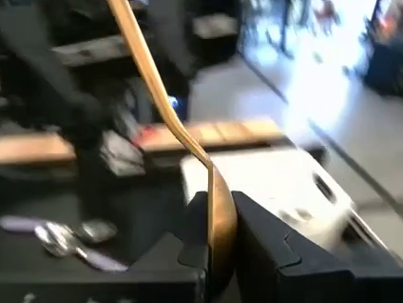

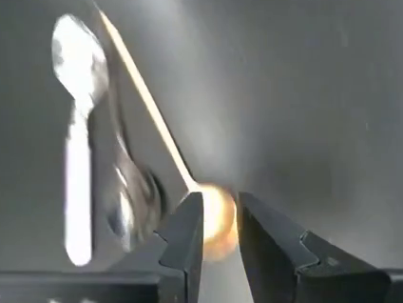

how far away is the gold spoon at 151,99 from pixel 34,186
0.12 m
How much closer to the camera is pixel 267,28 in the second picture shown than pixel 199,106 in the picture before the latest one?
2.67 m
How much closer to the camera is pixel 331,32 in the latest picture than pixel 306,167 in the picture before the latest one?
0.27 m
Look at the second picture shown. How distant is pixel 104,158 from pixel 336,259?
0.19 m
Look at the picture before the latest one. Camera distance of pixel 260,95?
3.16 m
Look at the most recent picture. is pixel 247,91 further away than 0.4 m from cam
No
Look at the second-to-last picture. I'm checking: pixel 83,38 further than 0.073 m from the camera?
Yes
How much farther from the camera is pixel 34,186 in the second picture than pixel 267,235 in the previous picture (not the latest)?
0.17 m
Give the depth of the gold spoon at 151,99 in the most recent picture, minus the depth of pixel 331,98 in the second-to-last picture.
-2.91 m
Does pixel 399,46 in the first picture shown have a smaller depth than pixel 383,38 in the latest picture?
No
